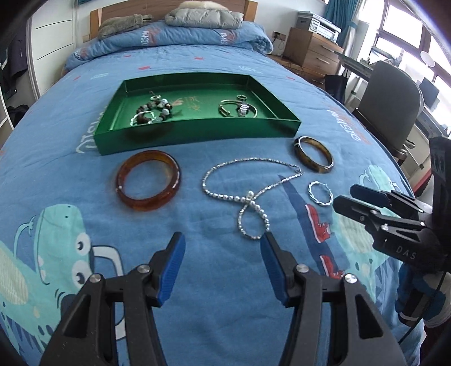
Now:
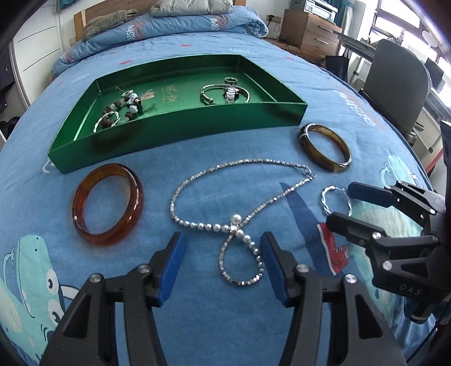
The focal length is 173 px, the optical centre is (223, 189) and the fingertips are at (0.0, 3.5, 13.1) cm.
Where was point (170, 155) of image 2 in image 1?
[199, 150]
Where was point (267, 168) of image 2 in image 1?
[270, 165]
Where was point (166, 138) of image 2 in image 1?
[196, 137]
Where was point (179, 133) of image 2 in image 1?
[207, 134]
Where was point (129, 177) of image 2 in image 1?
[170, 162]
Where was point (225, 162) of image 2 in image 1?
[240, 158]
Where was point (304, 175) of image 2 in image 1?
[296, 172]
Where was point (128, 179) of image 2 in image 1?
[168, 163]
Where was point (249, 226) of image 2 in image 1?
[258, 200]
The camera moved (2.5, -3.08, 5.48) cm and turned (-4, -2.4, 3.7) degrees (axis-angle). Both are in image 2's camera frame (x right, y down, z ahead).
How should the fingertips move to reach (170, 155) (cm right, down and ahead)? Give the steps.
Match in image 1: (199, 150)
Lens distortion: small
Without the rotation = (199, 150) rotated by (4, 2.4, -3.7) degrees = (203, 139)
Disparity in x = 203 − 170 = 33 px
Pixels from centre = 203 − 223 = -20 px
Depth = (focal length × move right − pixels from centre × move ahead) / disparity = (173 × 2.5 − (-20) × 5.48) / 33 = (432.5 − (-109.6)) / 33 = 542.1 / 33 = 16.4 cm
Right of the camera ≈ -5.2 cm
Down from the camera ≈ -3.4 cm
From the fingertips = (right, down, depth) − fingertips = (-5.2, -3.4, 16.4) − (0.0, 3.5, 13.1) = (-5.2, -6.9, 3.3) cm
Between the fingers? no
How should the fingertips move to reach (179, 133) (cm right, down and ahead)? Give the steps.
Match in image 1: (207, 134)
Lens distortion: small
Without the rotation = (207, 134) rotated by (4, 2.4, -3.7) degrees = (210, 122)
Disparity in x = 210 − 179 = 31 px
Pixels from centre = 210 − 223 = -13 px
Depth = (focal length × move right − pixels from centre × move ahead) / disparity = (173 × 2.5 − (-13) × 5.48) / 31 = (432.5 − (-71.24)) / 31 = 503.74 / 31 = 16.2 cm
Right of the camera ≈ -4.3 cm
Down from the camera ≈ -5.6 cm
From the fingertips = (right, down, depth) − fingertips = (-4.3, -5.6, 16.2) − (0.0, 3.5, 13.1) = (-4.3, -9.1, 3.1) cm
Between the fingers? no
